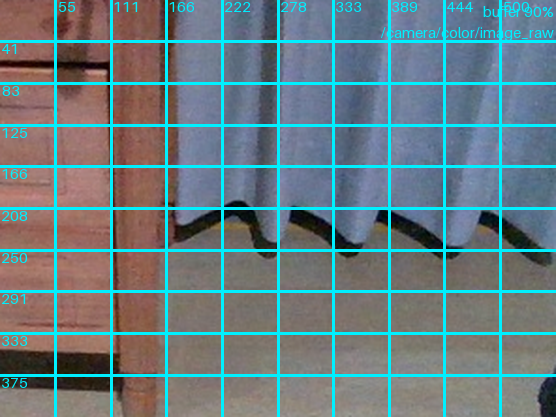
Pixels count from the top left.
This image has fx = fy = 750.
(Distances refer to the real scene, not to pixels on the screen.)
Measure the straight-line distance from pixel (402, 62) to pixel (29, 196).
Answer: 51.7 centimeters.
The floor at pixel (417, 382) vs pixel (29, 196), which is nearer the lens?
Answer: Pixel (29, 196).
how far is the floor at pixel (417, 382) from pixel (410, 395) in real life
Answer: 2.6 centimeters.
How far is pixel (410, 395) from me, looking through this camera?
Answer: 89.8 centimeters.
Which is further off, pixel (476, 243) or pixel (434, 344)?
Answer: Pixel (476, 243).
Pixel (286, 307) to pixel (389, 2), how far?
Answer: 40.9 centimeters.
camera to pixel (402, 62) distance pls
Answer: 94.8 centimeters.
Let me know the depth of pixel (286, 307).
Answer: 102.2 centimeters.
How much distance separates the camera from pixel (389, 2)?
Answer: 90.2 centimeters.
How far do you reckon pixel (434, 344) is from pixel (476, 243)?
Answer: 26.2 centimeters.
